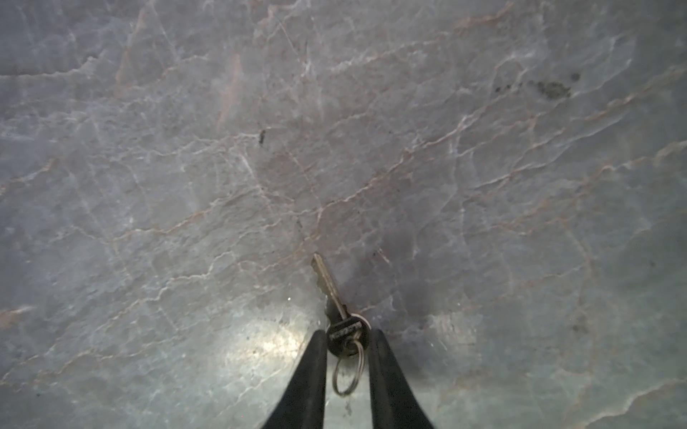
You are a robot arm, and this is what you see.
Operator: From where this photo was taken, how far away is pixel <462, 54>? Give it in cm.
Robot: 8.7 cm.
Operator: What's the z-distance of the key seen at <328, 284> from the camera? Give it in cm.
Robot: 10.1 cm.
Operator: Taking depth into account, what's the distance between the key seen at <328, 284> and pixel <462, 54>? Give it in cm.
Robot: 9.7 cm.
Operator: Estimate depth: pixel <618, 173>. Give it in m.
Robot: 0.085 m.
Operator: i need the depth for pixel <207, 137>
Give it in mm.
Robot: 101 mm.
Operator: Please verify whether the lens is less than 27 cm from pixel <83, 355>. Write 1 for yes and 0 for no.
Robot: 1
